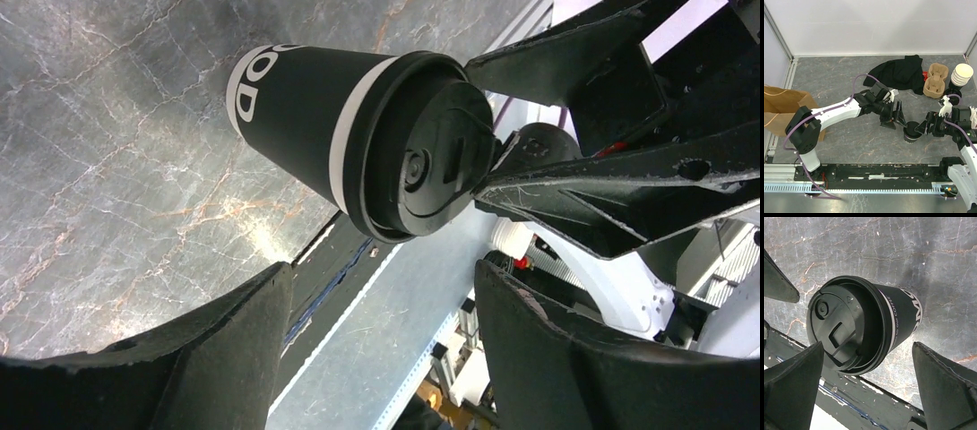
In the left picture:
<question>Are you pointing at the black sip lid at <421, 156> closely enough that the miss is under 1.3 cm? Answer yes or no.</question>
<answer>No</answer>
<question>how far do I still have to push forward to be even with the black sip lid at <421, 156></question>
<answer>That'd be 4 cm.</answer>
